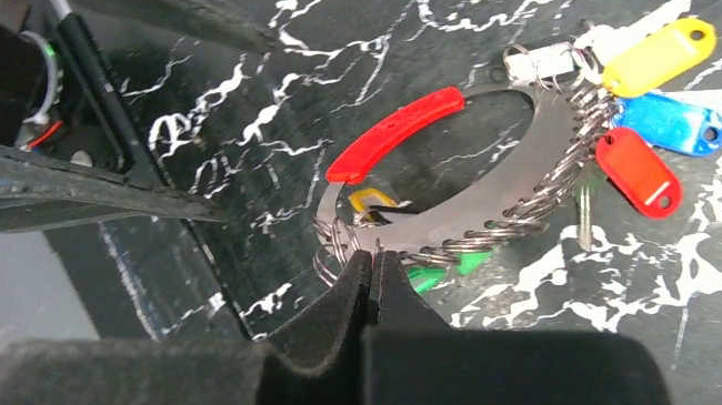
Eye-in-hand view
### Please give distance of the yellow tag near (678, 46) from the blue tag near (681, 127).
~1.4 inches

### Depth of the yellow tag near (678, 46) from the viewer?
~8.1 inches

### From end to end, how long is the red tag near (635, 170)?
~1.8 inches

### How far away from the viewer does the red tag near (635, 170) sit?
~8.1 inches

